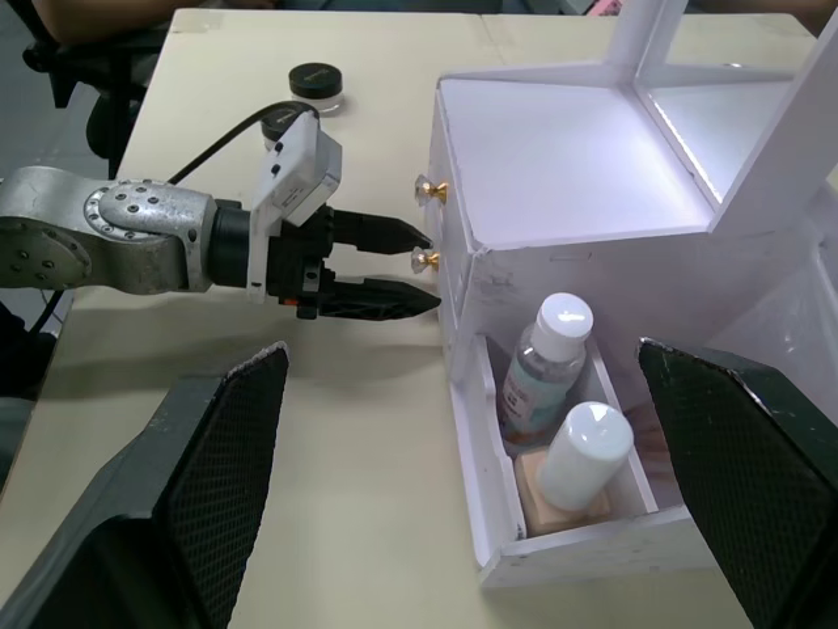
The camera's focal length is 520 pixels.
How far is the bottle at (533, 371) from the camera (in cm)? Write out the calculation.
Actual span ≈ 2.7 cm
Edge pixels: (512, 363), (570, 386)
Apparent span = sqrt((570 - 512)^2 + (386 - 363)^2) = 62 px
Depth = focal length * actual span / apparent span = 520 * 2.7 / 62 = 22.6 cm
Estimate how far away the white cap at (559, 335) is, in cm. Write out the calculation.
Actual span ≈ 2.8 cm
Edge pixels: (551, 359), (574, 295)
Apparent span = sqrt((574 - 551)^2 + (359 - 295)^2) = 68 px
Depth = focal length * actual span / apparent span = 520 * 2.8 / 68 = 21.4 cm
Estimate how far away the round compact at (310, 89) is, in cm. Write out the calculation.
Actual span ≈ 4.8 cm
Edge pixels: (291, 89), (342, 89)
Apparent span = 342 - 291 = 51 px
Depth = focal length * actual span / apparent span = 520 * 4.8 / 51 = 48.9 cm
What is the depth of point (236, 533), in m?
0.07
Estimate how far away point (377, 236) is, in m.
0.31
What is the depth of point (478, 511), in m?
0.25
